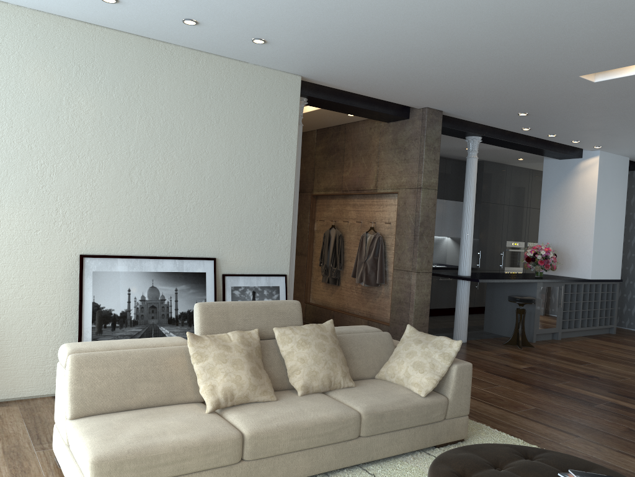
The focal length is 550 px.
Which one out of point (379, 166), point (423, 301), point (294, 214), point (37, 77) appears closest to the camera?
point (37, 77)

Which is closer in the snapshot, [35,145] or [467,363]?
[467,363]

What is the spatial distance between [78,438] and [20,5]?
10.7 ft

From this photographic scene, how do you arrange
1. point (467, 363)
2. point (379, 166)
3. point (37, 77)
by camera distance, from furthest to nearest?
1. point (379, 166)
2. point (37, 77)
3. point (467, 363)

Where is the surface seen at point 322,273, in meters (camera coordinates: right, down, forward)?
(0.08, 0.52, 8.21)

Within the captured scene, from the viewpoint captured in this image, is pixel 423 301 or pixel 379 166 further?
pixel 379 166

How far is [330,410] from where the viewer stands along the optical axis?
3302mm

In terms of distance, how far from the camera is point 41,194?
4.28 metres

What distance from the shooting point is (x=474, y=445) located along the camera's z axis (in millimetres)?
2964

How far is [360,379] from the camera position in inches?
158

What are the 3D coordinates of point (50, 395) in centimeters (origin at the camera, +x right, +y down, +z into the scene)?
(-214, 126, 440)

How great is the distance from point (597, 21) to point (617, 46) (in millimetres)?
578

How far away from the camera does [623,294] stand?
33.2ft

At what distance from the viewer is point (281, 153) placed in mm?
5474

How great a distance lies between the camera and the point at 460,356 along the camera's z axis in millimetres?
6846

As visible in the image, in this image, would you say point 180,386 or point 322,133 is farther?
point 322,133

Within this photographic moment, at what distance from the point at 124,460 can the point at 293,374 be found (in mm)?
1274

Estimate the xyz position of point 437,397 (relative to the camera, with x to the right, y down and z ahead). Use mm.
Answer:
(816, 1082, 3741)

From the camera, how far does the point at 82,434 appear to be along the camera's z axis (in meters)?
2.72

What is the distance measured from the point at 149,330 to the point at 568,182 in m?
7.39

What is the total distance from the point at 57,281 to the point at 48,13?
208cm

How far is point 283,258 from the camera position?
5545mm

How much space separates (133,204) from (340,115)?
355 cm
